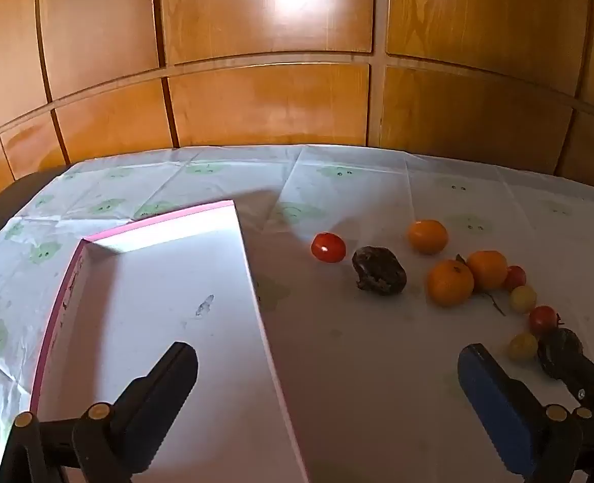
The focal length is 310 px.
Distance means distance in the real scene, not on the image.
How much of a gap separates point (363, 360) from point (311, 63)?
0.44 m

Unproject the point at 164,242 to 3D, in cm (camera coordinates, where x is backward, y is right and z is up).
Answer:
(-31.4, -14.3, 0.0)

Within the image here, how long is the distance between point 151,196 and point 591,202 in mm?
721

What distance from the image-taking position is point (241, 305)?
24.2cm

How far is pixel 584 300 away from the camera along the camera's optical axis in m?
0.22

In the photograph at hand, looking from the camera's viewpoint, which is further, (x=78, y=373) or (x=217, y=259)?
(x=217, y=259)

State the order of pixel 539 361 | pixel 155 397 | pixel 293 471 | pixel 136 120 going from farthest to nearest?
pixel 136 120 > pixel 539 361 > pixel 293 471 > pixel 155 397

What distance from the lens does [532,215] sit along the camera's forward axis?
33.7 centimetres

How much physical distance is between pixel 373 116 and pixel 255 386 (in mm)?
447

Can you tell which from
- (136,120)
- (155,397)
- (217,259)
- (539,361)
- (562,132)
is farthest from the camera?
(136,120)

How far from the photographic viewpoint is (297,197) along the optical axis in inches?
14.69

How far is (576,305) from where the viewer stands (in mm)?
216

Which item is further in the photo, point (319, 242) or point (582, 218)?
point (582, 218)

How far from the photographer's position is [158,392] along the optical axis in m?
0.07

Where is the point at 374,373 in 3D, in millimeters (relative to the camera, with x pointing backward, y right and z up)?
(-192, 51, -89)

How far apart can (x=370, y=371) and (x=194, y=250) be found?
0.20m

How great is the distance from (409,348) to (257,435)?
0.12 m

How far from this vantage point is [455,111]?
0.43 metres

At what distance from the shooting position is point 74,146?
23.89 inches

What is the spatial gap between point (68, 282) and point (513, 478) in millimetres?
391

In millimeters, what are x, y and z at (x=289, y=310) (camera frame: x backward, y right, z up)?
(-240, -6, -54)

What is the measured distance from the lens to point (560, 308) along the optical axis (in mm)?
217

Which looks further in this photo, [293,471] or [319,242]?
[319,242]
